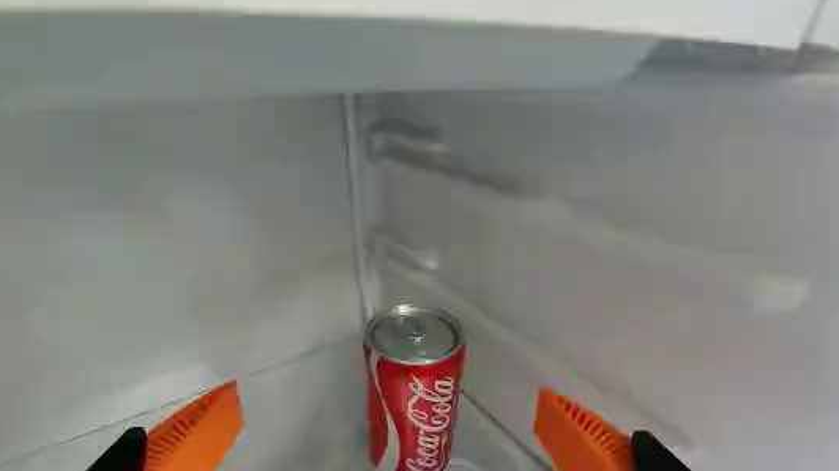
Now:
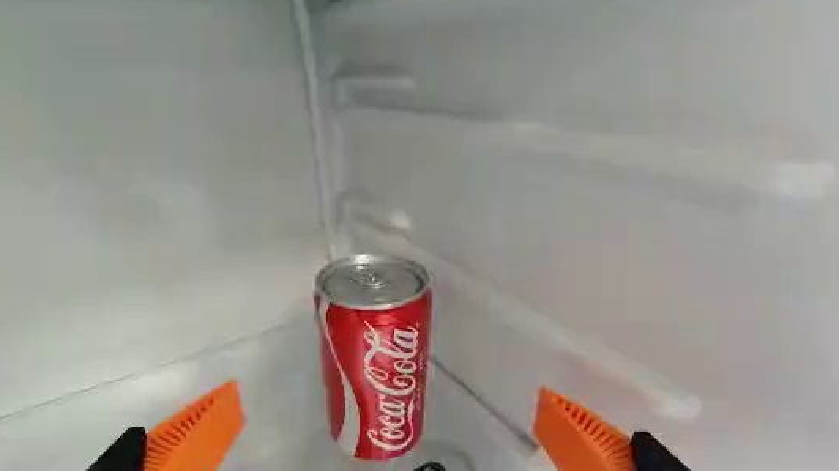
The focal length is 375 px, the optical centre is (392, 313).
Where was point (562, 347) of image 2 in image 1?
[578, 392]
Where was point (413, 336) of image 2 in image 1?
[450, 384]
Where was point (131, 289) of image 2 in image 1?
[189, 322]
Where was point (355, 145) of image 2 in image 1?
[389, 191]
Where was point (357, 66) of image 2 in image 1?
[393, 124]
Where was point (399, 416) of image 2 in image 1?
[434, 448]
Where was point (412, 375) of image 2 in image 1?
[446, 414]
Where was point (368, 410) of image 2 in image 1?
[407, 443]
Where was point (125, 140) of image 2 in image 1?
[188, 193]
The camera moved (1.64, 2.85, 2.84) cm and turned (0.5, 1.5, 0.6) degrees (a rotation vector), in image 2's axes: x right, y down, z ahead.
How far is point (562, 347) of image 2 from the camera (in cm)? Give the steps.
In image 1: (578, 392)
Lens distortion: small
Corrected for the turn = (578, 392) rotated by (-0.5, -1.5, -0.6) degrees = (567, 393)
Shift in y = 393 − 347 = 46 px
Pixels from centre = 393 − 313 = 80 px
Depth = (focal length × move down − pixels from centre × move ahead) / shift = (375 × 2.85 − 80 × 2.84) / 46 = (1068.75 − 227.2) / 46 = 841.55 / 46 = 18.3 cm
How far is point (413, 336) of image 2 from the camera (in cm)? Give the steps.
In image 1: (450, 384)
Lens distortion: small
Corrected for the turn = (450, 384) rotated by (-0.5, -1.5, -0.6) degrees = (441, 387)
Shift in y = 387 − 336 = 51 px
Pixels from centre = 387 − 313 = 74 px
Depth = (focal length × move down − pixels from centre × move ahead) / shift = (375 × 2.85 − 74 × 2.84) / 51 = (1068.75 − 210.16) / 51 = 858.59 / 51 = 16.8 cm
